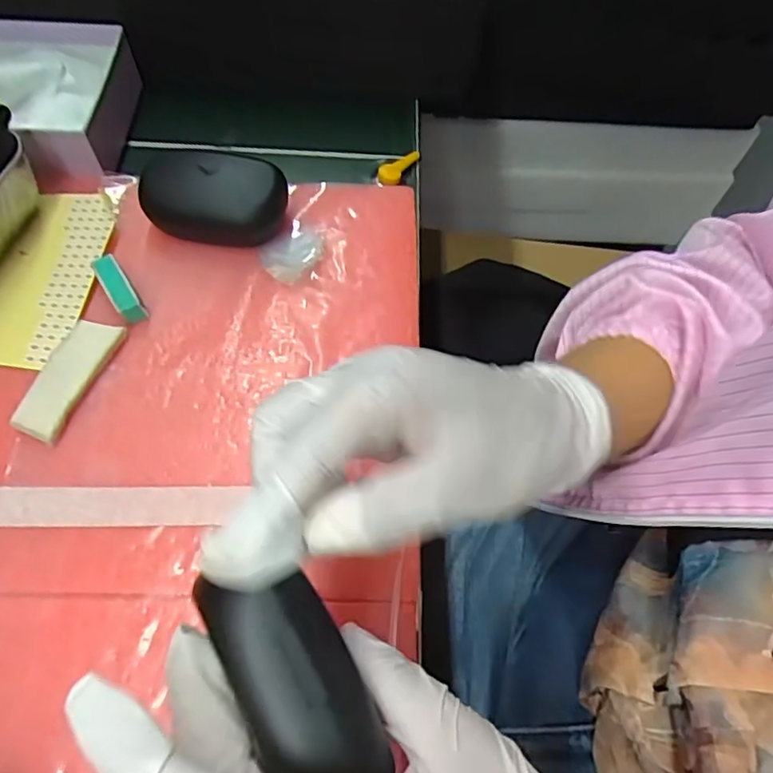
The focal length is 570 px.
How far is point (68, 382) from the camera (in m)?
0.30
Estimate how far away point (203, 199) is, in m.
0.33
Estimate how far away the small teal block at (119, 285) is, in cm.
32.4
